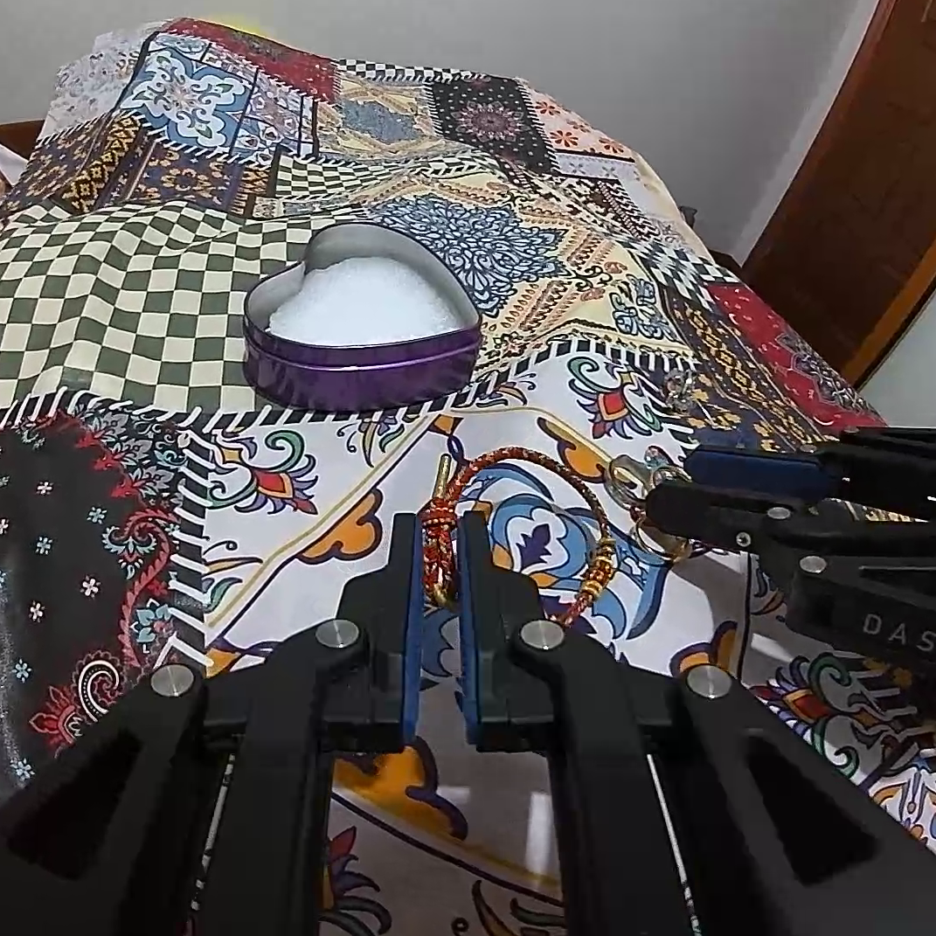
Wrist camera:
Operator: How far is the purple heart-shaped box seen at 322,377 to the patchwork bedspread seen at 65,495, in centimetres? Digits only.
Robot: 11.1
Operator: Am I right that the purple heart-shaped box is wider than 20 cm? (Y/N)
Robot: N
Operator: please estimate depth for the purple heart-shaped box
(in centimetres) Digits only.
Robot: 21.1
